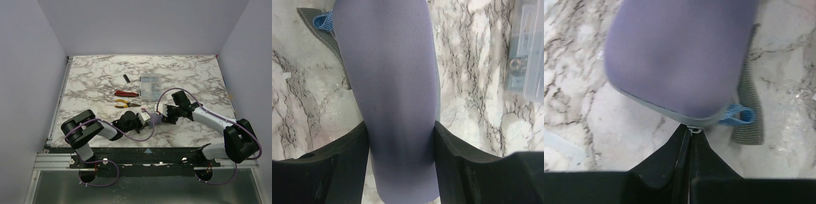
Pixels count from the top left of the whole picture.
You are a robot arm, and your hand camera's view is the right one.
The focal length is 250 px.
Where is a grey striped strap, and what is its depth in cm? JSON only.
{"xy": [752, 99], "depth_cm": 16.0}
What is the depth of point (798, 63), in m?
0.17
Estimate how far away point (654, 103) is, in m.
0.11
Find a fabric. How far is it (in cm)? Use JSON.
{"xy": [685, 28], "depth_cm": 11.1}
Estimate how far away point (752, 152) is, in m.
0.15
